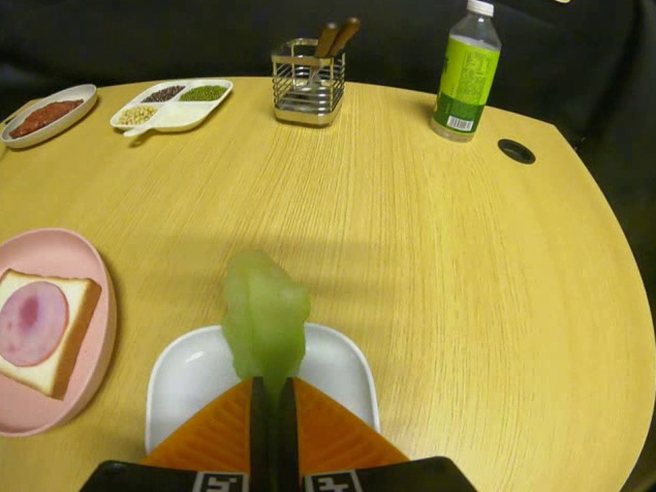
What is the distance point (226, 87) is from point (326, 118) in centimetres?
19.9

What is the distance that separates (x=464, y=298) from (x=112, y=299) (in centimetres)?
26.0

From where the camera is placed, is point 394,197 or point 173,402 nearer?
point 173,402

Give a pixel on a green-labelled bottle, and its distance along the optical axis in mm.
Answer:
(466, 71), 305 mm

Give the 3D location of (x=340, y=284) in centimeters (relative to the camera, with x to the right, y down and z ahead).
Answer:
(1.0, 3.3, 24.9)

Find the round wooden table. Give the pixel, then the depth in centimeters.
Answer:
[433, 276], 25.8 centimeters

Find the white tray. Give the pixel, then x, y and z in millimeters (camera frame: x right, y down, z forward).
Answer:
(190, 372), at (-86, 94, 191)

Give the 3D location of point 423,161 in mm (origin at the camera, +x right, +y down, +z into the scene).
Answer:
(108, -107, 359)

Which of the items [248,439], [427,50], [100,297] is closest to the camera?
[248,439]

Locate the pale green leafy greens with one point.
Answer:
(266, 314)

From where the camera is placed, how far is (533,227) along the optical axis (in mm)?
301

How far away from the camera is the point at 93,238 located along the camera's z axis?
26.4cm

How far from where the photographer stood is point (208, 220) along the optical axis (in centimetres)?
28.6

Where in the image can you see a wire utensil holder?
[310,81]

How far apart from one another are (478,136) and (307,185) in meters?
0.26

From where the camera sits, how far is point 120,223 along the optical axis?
27.8 centimetres

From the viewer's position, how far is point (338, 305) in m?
0.24

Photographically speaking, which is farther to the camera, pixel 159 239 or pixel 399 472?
pixel 159 239

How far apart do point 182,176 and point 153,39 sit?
0.43 m

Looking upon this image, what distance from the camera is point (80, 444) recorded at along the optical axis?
0.472 feet

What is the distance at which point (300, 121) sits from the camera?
38.9 cm

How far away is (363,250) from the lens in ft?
0.89
